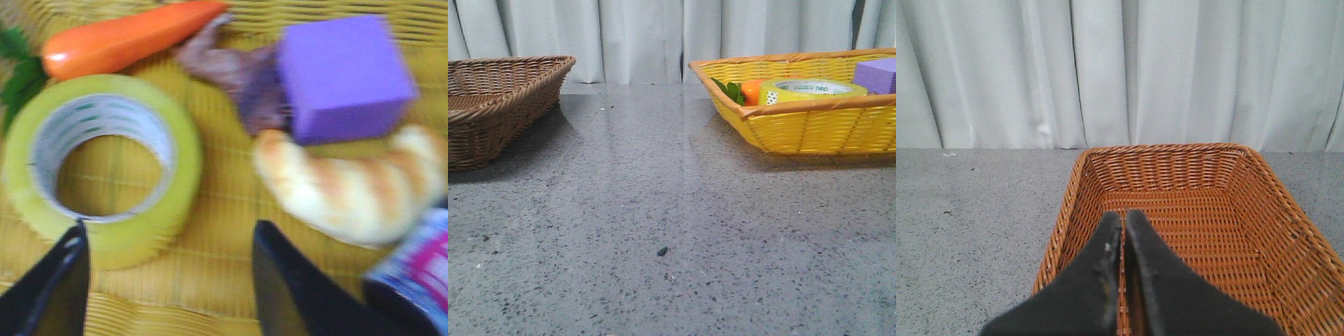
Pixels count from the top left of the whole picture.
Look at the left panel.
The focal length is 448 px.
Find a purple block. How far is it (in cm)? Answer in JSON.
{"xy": [342, 75], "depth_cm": 27.2}
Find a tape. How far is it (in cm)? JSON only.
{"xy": [103, 166], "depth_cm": 31.0}
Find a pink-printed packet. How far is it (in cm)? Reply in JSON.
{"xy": [420, 276], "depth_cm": 22.5}
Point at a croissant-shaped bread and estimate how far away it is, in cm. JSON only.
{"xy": [352, 184], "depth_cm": 25.9}
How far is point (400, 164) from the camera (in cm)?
26.6
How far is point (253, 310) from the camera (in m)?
0.26
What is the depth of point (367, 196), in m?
0.25
